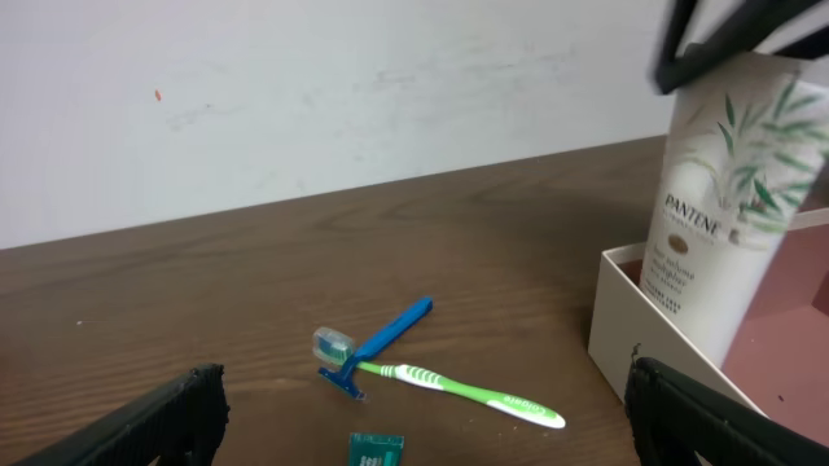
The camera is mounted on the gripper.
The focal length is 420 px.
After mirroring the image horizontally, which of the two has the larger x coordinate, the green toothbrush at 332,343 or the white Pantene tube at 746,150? the green toothbrush
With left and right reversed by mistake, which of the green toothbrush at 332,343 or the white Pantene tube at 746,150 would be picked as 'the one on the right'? the green toothbrush
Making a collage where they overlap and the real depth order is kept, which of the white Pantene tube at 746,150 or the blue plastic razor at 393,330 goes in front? the white Pantene tube
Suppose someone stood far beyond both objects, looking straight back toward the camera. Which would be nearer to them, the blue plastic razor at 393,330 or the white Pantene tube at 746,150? the blue plastic razor
